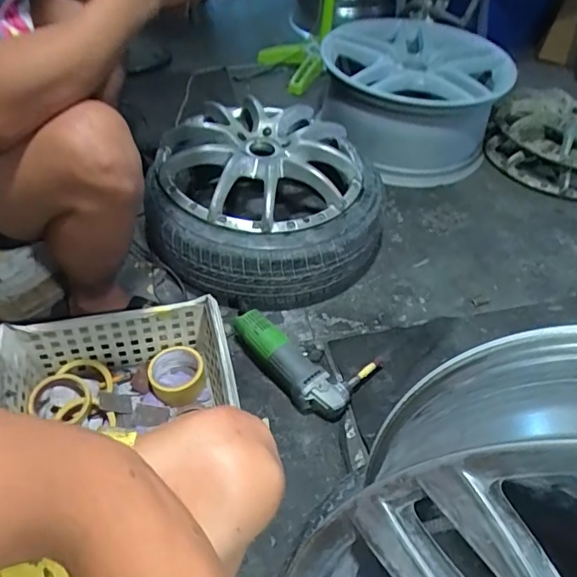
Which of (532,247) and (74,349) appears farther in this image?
(532,247)

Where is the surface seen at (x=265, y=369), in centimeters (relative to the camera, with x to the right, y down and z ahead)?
(-4.2, 14.7, 89.0)

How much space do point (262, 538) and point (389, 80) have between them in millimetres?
1054

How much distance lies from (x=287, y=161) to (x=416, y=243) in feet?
1.353

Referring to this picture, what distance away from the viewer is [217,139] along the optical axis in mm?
1014

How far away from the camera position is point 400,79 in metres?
1.214

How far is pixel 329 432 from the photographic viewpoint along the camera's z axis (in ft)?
2.718

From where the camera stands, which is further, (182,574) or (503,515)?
(503,515)

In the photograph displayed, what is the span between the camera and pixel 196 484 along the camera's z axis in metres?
0.328

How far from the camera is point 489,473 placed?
0.277 metres

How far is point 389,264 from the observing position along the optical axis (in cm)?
112.1

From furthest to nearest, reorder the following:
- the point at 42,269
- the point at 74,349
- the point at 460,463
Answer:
the point at 42,269 > the point at 74,349 > the point at 460,463

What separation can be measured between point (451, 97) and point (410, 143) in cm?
14.9

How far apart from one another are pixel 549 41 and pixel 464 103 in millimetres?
993

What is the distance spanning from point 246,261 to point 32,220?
37.4 centimetres

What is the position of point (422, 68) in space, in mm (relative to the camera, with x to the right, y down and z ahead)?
(377, -621, 1379)

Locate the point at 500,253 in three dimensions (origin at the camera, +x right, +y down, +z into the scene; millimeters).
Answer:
(505, -84, 1166)

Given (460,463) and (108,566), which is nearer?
(108,566)

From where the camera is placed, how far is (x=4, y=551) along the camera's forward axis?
0.228 meters

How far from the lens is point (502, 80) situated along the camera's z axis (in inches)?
50.16

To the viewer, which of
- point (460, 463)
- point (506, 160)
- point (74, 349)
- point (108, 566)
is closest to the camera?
point (108, 566)

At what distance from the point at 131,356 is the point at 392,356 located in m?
0.481

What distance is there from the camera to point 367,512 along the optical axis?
31.2cm
